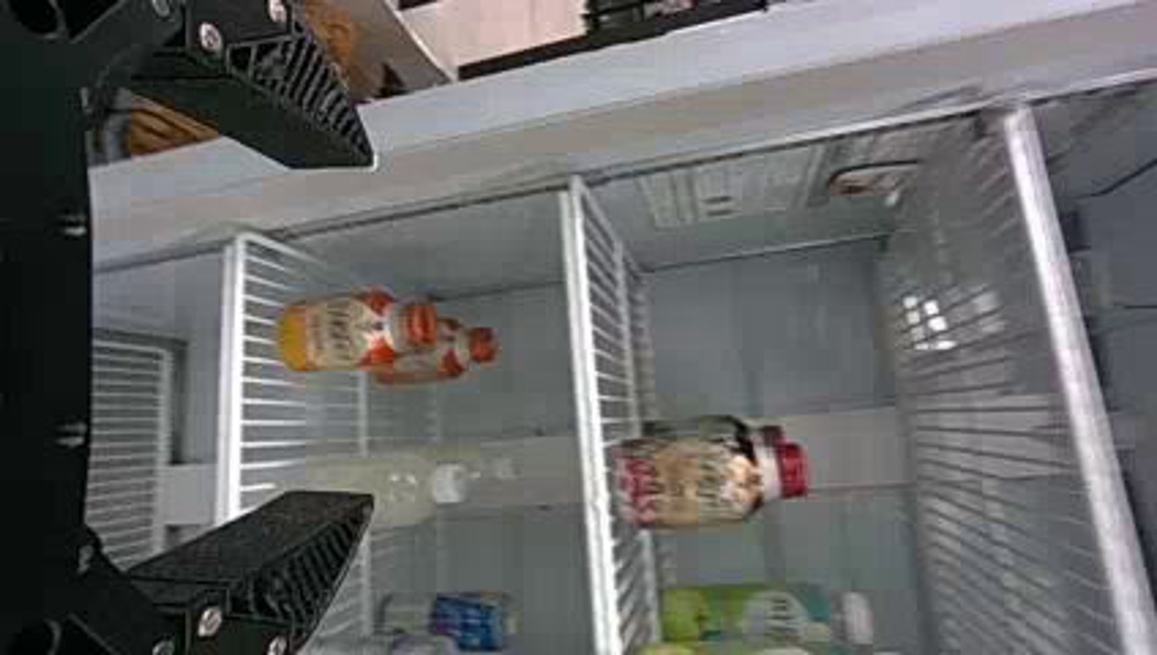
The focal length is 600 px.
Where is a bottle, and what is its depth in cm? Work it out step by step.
Position in the image: (342, 334)
Edges: (279, 340), (436, 321)
Size in the image = sqrt((436 - 279)^2 + (340 - 321)^2) = 158 px
Physical size: about 13.0 cm
Distance = focal length * physical size / size in the image = 600 * 13.0 / 158 = 49.4 cm
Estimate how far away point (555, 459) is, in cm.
71.7
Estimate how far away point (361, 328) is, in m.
0.482
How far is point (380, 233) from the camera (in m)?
0.534
